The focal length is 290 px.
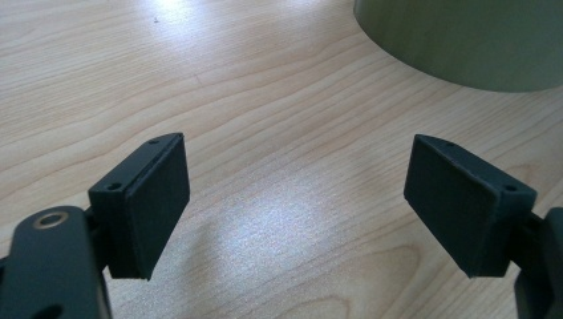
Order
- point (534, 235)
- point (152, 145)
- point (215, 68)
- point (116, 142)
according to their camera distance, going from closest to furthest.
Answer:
1. point (534, 235)
2. point (152, 145)
3. point (116, 142)
4. point (215, 68)

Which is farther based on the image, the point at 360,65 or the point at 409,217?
the point at 360,65

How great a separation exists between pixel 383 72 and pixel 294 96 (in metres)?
0.061

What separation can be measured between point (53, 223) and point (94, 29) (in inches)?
7.11

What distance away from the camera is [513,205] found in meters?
0.067

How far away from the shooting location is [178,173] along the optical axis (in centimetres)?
9.4

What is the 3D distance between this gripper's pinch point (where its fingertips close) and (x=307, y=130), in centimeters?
4.5

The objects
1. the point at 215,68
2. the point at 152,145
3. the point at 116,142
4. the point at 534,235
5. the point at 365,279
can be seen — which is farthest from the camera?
the point at 215,68

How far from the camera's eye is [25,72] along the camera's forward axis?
16.8 centimetres

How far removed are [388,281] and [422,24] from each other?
5.49 inches

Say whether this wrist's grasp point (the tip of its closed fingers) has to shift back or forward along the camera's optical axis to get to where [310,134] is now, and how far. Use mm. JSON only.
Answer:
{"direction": "forward", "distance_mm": 42}

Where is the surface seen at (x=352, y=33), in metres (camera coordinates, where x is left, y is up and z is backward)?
(-0.050, 0.088, -0.202)

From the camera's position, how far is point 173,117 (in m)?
0.152

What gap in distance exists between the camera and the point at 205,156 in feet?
0.458

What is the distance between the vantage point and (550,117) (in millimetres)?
162

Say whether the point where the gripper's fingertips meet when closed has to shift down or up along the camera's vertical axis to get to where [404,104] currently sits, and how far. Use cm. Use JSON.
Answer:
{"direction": "up", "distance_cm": 2.7}

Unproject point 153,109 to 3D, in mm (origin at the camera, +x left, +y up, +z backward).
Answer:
(69, 27, -155)

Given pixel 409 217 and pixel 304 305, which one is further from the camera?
pixel 409 217

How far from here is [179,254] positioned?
0.371 feet

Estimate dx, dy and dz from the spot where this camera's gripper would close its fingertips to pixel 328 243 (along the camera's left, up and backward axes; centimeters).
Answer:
(-1.5, -3.9, -1.0)

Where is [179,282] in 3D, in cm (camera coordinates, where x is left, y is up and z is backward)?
(3.8, -4.6, -10.7)

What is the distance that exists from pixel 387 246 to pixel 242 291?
60 mm

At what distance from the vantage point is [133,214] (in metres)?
0.067

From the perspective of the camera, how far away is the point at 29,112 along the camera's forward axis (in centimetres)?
15.1

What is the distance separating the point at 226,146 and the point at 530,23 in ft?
0.520

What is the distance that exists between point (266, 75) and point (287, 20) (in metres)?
0.062
